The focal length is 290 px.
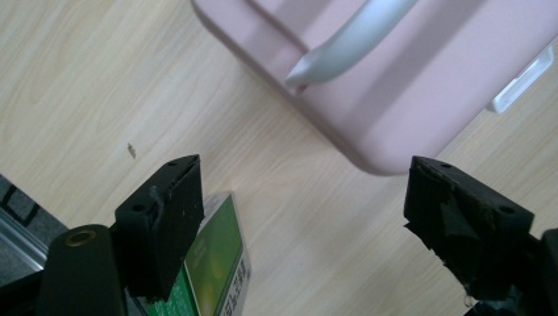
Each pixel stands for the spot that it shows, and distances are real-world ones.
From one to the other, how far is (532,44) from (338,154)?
175mm

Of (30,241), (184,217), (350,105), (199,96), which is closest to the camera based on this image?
(184,217)

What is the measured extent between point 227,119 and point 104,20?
15.1 cm

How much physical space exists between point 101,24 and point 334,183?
27.8 centimetres

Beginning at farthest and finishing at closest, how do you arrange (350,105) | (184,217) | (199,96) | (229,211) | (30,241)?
(30,241)
(199,96)
(229,211)
(350,105)
(184,217)

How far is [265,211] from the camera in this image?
297 millimetres

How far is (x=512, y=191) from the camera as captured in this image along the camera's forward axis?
289 millimetres

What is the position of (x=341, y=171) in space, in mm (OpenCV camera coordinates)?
(63, 14, 290)

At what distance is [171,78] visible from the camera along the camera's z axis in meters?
0.281

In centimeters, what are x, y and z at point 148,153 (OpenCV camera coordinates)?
(-13.4, -0.5, 29.1)

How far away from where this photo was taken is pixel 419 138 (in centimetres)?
13.5

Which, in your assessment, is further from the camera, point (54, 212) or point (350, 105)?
point (54, 212)

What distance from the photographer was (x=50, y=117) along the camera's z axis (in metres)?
0.288

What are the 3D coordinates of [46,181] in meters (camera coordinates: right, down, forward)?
(-0.244, 0.024, 0.297)

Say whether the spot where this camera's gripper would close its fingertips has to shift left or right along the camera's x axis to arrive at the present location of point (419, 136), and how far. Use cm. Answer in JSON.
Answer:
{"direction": "right", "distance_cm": 5.7}

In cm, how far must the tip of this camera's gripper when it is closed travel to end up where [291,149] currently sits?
17.5

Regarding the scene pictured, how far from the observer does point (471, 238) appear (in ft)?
0.233

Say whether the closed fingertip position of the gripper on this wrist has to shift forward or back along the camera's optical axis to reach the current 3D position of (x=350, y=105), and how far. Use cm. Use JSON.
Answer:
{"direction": "forward", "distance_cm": 2.0}

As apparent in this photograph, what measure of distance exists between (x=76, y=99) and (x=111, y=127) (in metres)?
0.043

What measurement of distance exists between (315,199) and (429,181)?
209mm

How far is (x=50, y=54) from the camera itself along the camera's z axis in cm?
28.0

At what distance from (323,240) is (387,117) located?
0.196m

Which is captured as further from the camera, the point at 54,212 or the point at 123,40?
the point at 54,212

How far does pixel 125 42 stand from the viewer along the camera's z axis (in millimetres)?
277

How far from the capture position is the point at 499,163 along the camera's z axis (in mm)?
286

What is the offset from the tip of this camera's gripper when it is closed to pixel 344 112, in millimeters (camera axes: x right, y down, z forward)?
(21, -29, 21)

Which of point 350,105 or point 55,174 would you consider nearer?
point 350,105
